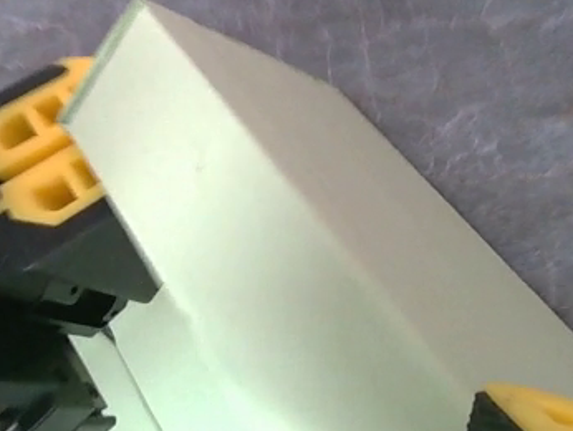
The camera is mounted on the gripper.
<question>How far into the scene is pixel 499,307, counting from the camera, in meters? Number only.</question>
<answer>0.161</answer>
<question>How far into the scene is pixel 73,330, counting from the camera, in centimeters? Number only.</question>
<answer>19.1</answer>
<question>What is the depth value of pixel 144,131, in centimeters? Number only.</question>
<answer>14.7</answer>
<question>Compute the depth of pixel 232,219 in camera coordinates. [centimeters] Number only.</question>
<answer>13.2</answer>
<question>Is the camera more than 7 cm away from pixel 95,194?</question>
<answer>yes</answer>
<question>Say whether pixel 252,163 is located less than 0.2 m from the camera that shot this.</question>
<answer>yes</answer>
